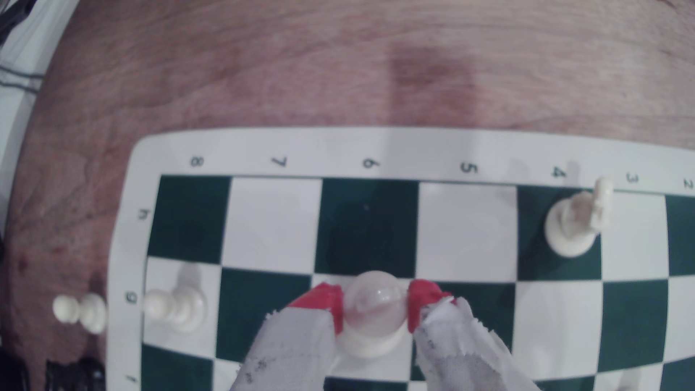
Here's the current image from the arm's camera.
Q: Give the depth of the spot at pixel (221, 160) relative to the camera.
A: 0.178 m, roughly.
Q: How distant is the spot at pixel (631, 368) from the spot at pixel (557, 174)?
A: Estimated: 0.089 m.
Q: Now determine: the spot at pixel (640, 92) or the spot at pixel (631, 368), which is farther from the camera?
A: The spot at pixel (640, 92) sits farther back.
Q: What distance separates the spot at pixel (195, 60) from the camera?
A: 0.196 m or so.
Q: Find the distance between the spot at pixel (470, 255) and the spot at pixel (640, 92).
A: About 0.120 m apart.
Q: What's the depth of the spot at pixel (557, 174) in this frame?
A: That's 0.162 m.
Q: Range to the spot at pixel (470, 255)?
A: It's roughly 0.157 m from the lens.
